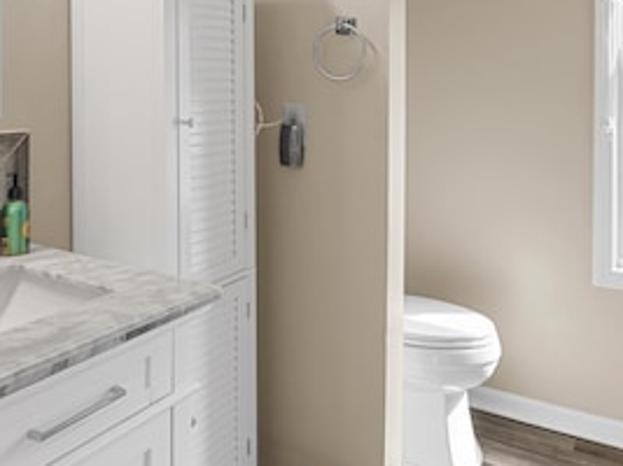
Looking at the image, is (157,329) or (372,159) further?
(372,159)

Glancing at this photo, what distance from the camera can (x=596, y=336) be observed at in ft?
8.56

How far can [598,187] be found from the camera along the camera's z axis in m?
2.51

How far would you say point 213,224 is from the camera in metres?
1.73

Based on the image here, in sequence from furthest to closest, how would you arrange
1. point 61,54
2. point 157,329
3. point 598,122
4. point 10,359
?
point 598,122 → point 61,54 → point 157,329 → point 10,359

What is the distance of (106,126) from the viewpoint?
1610 mm

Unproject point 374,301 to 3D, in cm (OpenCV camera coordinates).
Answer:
(18, 19, 189)

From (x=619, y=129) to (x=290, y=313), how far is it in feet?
4.84

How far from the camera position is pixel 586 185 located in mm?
2538

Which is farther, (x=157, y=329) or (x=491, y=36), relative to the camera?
(x=491, y=36)

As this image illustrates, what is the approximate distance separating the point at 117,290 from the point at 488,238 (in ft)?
6.23

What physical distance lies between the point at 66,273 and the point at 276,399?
980mm

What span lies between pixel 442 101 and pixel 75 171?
1681 millimetres

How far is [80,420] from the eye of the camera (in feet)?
3.22

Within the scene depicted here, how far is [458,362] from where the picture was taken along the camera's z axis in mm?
2232

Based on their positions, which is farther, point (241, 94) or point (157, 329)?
point (241, 94)

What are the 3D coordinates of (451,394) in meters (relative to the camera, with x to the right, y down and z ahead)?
(0.48, 0.55, 2.33)

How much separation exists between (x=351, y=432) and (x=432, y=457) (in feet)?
1.71

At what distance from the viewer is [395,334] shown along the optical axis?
194 cm

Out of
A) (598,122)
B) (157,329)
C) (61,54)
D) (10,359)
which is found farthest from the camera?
(598,122)

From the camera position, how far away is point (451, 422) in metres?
2.33

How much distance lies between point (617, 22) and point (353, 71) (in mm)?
1238

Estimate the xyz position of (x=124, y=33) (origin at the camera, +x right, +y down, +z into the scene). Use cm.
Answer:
(-47, -50, 154)
